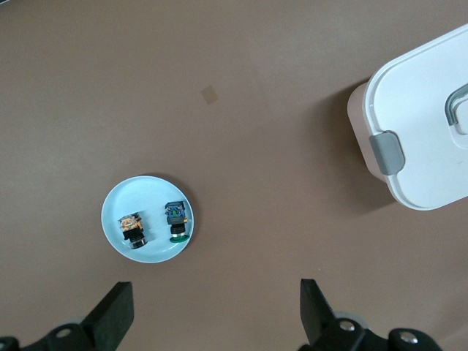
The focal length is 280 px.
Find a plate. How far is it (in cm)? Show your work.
Location: (143, 194)
Edges: (128, 257), (166, 181)
Span in pixels = sqrt((166 - 128)**2 + (257 - 181)**2) = 85 px
Real span ~ 17.9 cm
Depth = focal length * real span / span in pixels = 280 * 17.9 / 85 = 59.0 cm
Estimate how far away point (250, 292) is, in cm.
62.0
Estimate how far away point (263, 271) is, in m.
0.611
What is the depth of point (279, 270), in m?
0.611
